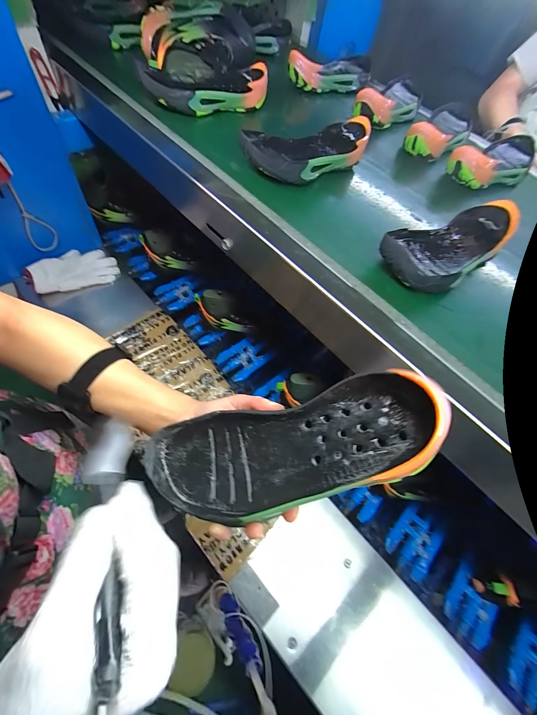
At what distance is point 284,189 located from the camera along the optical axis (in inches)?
17.77

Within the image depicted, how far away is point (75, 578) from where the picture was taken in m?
0.161

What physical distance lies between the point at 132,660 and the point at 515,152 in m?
0.944

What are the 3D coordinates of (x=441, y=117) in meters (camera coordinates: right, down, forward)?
(0.392, -0.545, 0.654)

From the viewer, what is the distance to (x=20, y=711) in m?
0.134

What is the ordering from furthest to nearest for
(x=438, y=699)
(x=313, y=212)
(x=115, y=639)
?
1. (x=438, y=699)
2. (x=313, y=212)
3. (x=115, y=639)

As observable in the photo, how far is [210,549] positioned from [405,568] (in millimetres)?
404

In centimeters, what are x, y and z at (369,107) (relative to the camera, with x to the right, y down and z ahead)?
(20.0, -49.5, 57.0)

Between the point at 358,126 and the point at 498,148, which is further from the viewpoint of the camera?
the point at 498,148

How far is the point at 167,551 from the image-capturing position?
197mm

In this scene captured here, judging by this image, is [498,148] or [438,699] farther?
[438,699]

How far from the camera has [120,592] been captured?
0.546ft

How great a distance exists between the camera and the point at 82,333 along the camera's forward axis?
322 millimetres

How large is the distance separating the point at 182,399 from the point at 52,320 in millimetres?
162

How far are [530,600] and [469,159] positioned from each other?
86.3 centimetres

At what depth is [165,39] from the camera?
1.743 feet

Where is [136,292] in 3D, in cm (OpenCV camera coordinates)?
(-35.4, -17.3, 77.1)

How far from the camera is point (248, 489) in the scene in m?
0.250

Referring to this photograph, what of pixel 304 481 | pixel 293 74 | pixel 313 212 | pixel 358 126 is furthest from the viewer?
pixel 293 74

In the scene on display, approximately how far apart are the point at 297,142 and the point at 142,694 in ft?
2.143

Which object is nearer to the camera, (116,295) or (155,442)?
(155,442)

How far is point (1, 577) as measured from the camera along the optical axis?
9.75 inches

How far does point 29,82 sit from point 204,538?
0.914 meters
